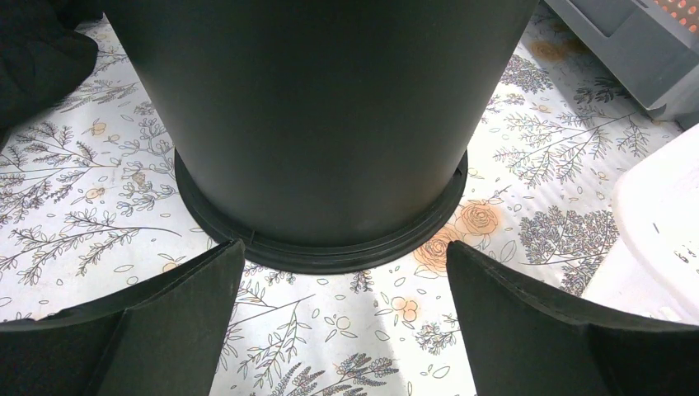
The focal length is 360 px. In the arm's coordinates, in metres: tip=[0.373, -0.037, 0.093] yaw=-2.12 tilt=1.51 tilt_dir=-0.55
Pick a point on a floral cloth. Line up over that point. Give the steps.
Floral cloth: at (350, 334)
Where the gripper would land: (341, 313)
Error right in the picture: about 0.006 m
Error up in the picture: about -0.012 m
Picture right, in the arm's axes = (cos(yaw), sin(yaw)) = (cos(-2.12), sin(-2.12)) = (-0.522, -0.853)
Picture up, in the arm's axes = (-sin(yaw), cos(yaw)) = (0.853, -0.522)
Move = error right * picture right + error up * picture up = 0.006 * (-0.522, -0.853) + (-0.012) * (0.853, -0.522) = (-0.013, 0.001) m
Goal = tip + move = (0.373, -0.037) + (-0.013, 0.001) = (0.360, -0.036) m
Length of the move = sqrt((-0.013)^2 + 0.001^2) = 0.013 m
Lined up to begin with (within 0.02 m)? 0.013 < 0.02, so yes
